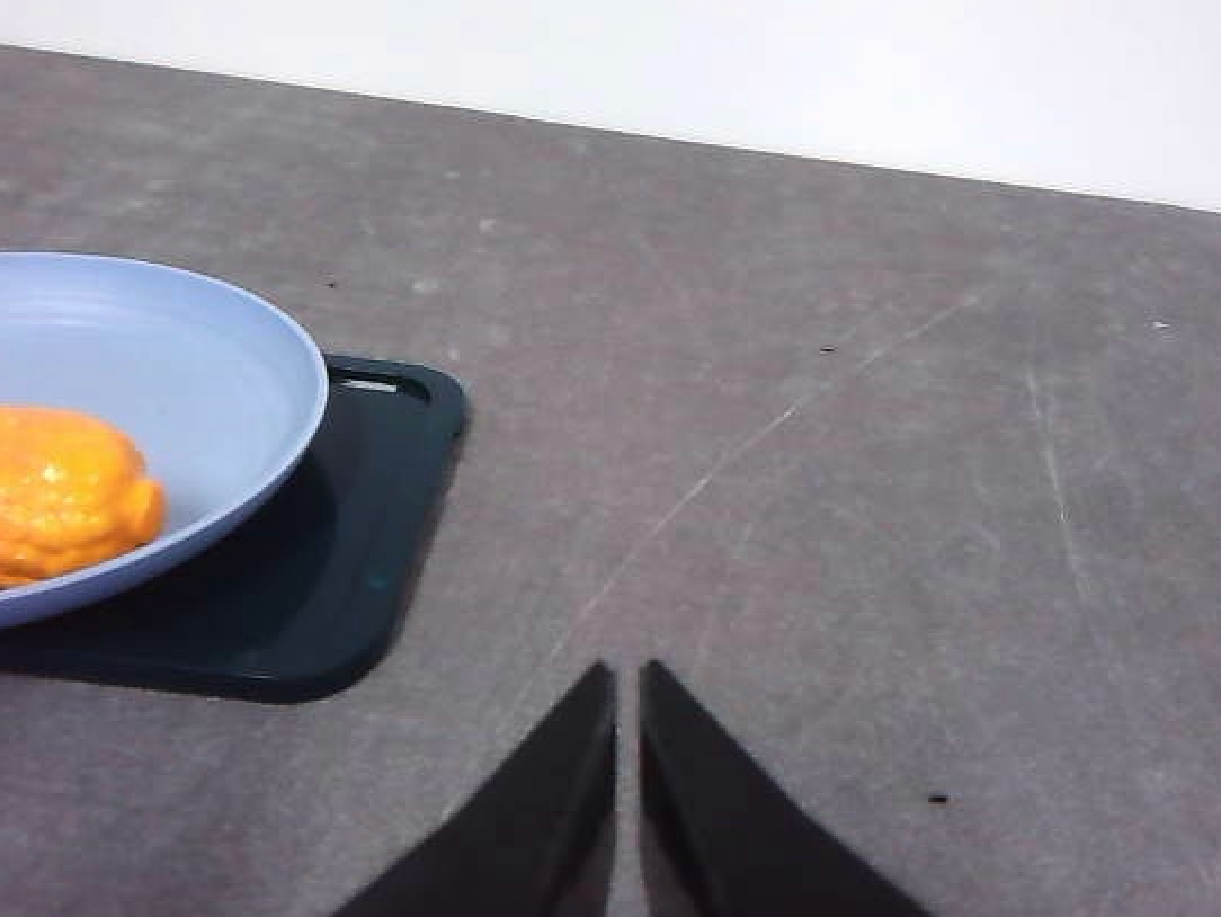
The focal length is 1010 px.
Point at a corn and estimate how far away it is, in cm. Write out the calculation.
Pixel: (7, 496)
Opposite edges: (25, 406), (25, 584)
Size in pixels = 584 - 406 = 178 px
Actual size ~ 4.6 cm
Depth = focal length * actual size / size in pixels = 1010 * 4.6 / 178 = 26.1 cm
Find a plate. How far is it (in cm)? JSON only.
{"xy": [154, 361], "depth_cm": 36.9}
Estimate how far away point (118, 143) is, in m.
0.56
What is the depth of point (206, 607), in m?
0.28
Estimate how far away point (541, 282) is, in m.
0.48
